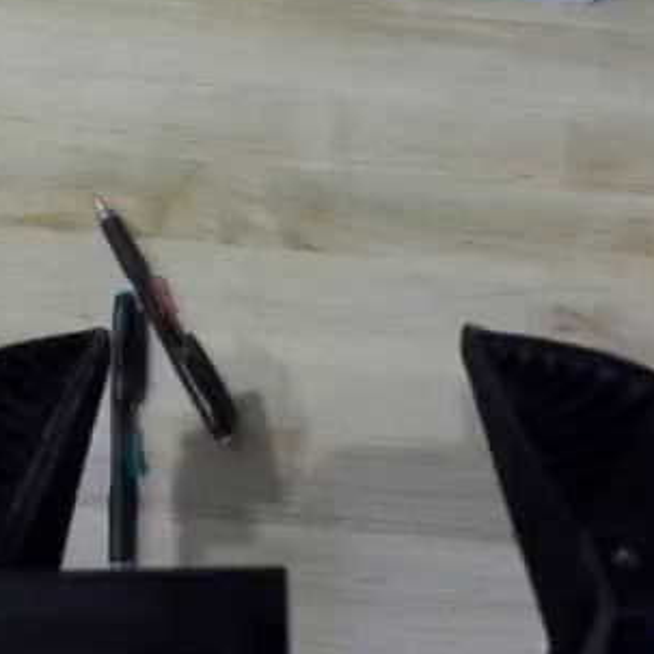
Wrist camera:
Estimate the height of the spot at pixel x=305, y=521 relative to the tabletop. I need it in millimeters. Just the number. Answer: 0
